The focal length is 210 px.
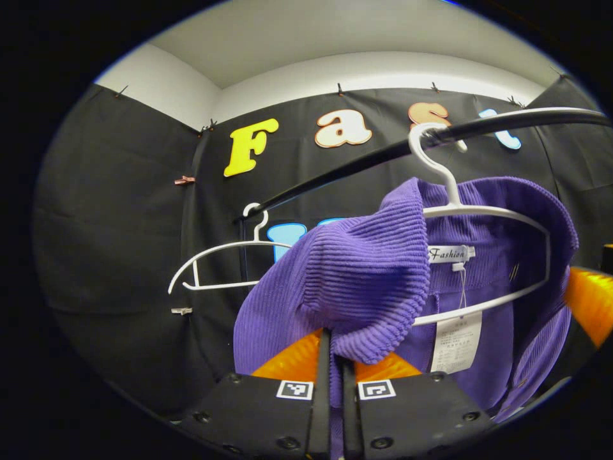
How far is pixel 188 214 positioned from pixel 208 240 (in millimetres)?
200

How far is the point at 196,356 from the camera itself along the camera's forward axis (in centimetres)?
76.4

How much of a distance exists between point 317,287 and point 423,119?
86.9 centimetres

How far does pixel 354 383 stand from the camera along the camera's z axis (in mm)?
65

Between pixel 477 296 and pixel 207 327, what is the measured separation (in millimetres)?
1104

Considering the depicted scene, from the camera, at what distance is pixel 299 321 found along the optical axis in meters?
0.127

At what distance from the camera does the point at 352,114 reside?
28.35 inches

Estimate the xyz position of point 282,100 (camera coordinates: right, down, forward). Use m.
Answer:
(-0.157, -0.781, 0.885)

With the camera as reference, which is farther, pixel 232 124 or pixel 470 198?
pixel 232 124

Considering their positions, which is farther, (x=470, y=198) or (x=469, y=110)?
(x=469, y=110)

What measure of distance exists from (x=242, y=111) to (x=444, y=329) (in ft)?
4.351

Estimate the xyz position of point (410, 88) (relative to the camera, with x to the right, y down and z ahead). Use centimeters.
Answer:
(45.2, -77.4, 64.7)

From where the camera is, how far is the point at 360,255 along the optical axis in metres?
0.103

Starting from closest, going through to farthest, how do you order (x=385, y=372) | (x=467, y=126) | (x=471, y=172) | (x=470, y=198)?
(x=385, y=372) → (x=467, y=126) → (x=470, y=198) → (x=471, y=172)

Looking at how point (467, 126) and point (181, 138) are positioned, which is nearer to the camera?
point (467, 126)

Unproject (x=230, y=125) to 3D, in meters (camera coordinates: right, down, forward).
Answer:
(-0.432, -0.636, 0.923)

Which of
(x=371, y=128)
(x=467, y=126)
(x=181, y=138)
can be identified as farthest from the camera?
(x=181, y=138)

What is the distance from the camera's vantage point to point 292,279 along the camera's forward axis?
13.4cm

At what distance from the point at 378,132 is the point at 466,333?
788mm

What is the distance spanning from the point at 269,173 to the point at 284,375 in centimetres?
81.2

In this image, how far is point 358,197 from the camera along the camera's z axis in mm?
678

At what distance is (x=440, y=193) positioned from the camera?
0.144m

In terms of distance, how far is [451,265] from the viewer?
0.149m
